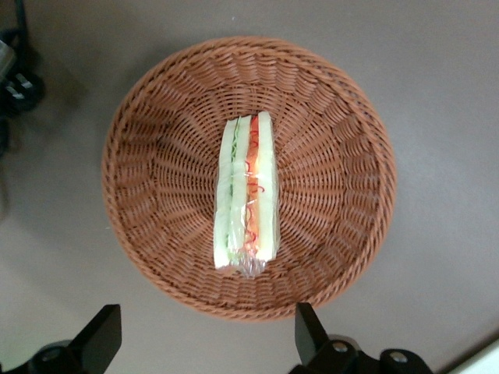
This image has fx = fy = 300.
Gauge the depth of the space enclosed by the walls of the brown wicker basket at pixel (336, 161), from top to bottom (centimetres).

4.7

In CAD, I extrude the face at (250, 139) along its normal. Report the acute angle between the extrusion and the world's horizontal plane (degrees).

46

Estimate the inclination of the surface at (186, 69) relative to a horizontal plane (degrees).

58

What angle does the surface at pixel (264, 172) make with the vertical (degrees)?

55

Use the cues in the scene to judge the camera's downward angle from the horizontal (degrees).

75

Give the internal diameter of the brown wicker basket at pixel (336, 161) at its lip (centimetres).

27.1

